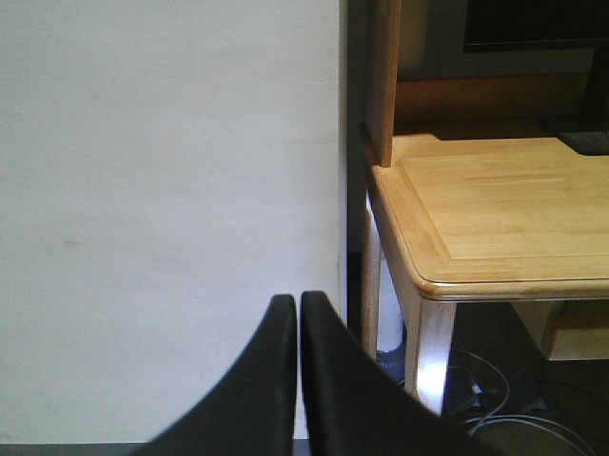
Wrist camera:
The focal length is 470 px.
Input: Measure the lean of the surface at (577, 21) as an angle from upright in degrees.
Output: 2
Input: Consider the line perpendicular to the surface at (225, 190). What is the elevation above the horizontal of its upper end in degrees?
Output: 1
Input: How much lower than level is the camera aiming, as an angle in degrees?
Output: 30
